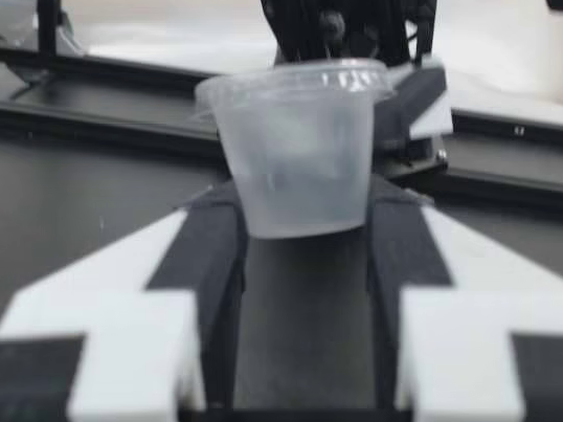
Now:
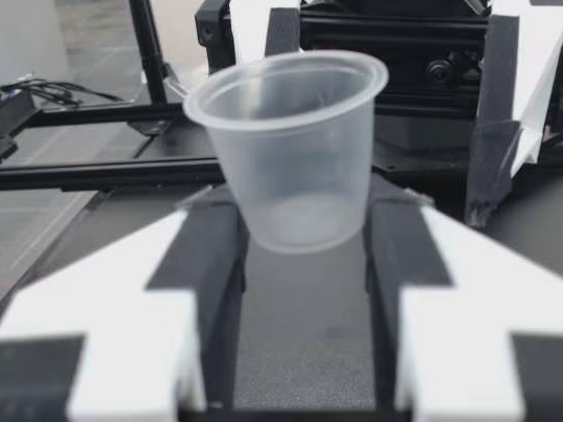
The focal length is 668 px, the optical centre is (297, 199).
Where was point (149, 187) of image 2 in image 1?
[20, 133]
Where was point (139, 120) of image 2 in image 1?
[20, 65]
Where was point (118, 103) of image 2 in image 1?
[1, 42]
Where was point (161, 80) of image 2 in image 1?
[54, 28]
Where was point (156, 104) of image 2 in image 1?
[43, 52]
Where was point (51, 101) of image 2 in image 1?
out of view
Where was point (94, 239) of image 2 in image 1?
out of view
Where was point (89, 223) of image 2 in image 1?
out of view
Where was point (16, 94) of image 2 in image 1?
out of view
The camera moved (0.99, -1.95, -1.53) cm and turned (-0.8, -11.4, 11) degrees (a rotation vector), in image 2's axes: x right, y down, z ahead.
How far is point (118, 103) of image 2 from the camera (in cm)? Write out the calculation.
Match in image 1: (1, 42)
Lens distortion: small
With the camera's turn undone = (1, 42) rotated by (0.8, 11.4, -11) degrees = (125, 86)
Parallax in y = 86 - 103 = -17 px
Pixels from centre = 86 - 199 = -113 px
Depth = (focal length * move down - pixels from centre * move ahead) / parallax = (668 * (-1.95) - (-113) * (-1.53)) / (-17) = (-1302.6 - 172.89) / (-17) = -1475.49 / (-17) = 86.8 cm
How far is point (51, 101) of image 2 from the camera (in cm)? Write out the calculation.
Match in image 1: out of view, so can't triangulate
Estimated depth: about 89.5 cm
